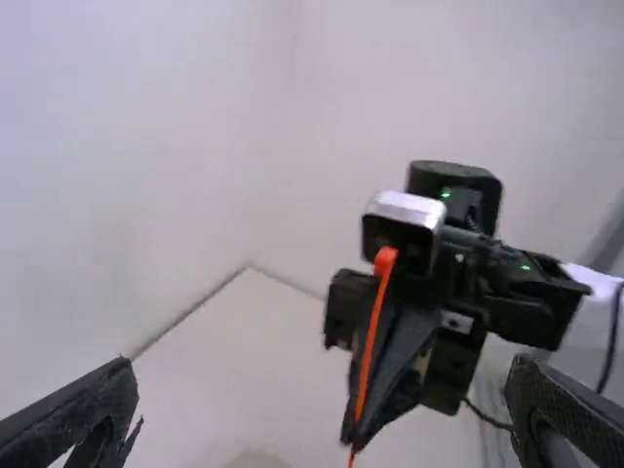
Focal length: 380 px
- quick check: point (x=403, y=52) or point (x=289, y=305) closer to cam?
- Point (x=403, y=52)
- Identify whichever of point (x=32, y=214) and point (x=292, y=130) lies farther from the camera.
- Point (x=292, y=130)
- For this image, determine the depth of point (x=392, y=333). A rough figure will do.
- 211 mm
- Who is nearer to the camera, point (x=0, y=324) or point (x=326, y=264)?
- Point (x=0, y=324)
